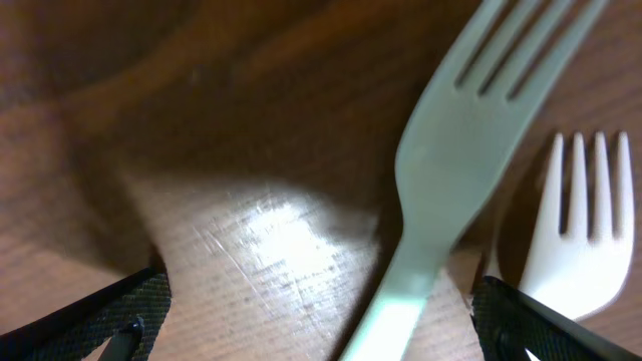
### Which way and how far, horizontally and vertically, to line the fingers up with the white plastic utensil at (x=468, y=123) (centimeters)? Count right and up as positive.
(3.6, 5.1)

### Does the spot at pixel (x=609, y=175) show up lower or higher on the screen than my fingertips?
higher

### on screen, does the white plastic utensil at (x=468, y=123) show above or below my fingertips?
above

